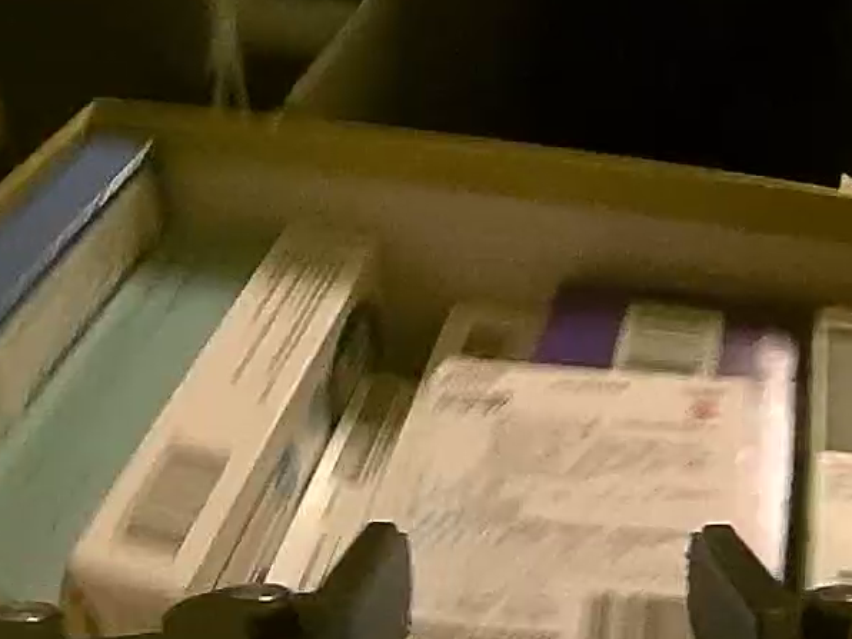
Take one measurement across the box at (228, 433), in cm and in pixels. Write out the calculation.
Real size ≈ 3.8 cm
Opposite edges: (171, 396), (306, 484)
Size in pixels = √((306 − 171)² + (484 − 396)²) = 161 px
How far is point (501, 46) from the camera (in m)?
0.791
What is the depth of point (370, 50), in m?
0.759
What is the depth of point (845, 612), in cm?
9.4
